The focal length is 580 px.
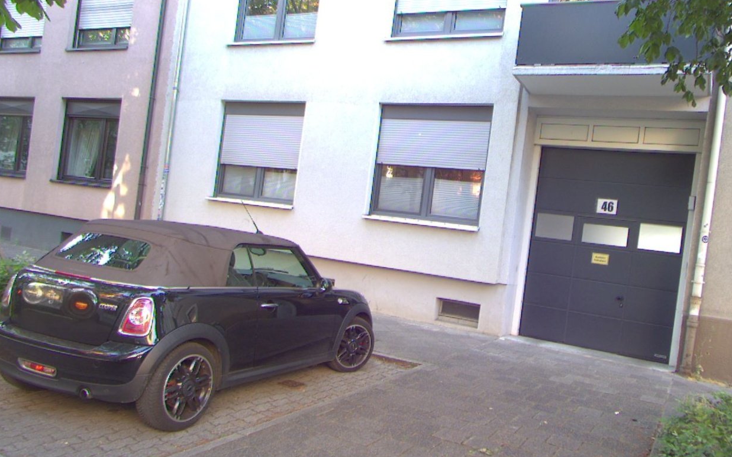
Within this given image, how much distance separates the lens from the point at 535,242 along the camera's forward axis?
365 inches

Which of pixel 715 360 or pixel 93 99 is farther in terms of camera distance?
pixel 93 99

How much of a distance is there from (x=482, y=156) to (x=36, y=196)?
37.5 feet

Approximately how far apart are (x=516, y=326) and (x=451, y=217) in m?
2.03

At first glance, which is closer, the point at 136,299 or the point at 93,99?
the point at 136,299

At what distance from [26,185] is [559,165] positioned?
509 inches

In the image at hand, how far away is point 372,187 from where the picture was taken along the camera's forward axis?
10.3 metres

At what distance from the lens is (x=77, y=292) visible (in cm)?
439

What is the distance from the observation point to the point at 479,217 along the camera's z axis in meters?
9.25

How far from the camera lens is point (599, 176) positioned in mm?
8832

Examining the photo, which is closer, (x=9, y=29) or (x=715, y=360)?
(x=715, y=360)

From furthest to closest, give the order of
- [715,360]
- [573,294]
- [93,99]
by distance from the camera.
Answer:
[93,99] → [573,294] → [715,360]

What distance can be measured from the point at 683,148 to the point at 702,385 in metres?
3.27

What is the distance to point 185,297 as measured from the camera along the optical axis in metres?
4.38

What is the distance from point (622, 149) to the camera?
852 centimetres

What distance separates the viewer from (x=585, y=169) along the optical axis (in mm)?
8945

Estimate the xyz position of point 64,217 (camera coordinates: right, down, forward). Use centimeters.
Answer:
(-691, -22, 1468)

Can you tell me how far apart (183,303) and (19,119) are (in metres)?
14.8

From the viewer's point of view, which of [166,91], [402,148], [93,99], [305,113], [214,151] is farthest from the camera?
[93,99]

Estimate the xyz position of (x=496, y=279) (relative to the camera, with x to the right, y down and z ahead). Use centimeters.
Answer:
(204, 76, 888)

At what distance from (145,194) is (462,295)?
7502mm

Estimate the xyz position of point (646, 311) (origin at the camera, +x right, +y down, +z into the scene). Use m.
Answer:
(4.21, 1.19, 8.25)

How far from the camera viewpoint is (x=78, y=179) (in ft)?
48.7
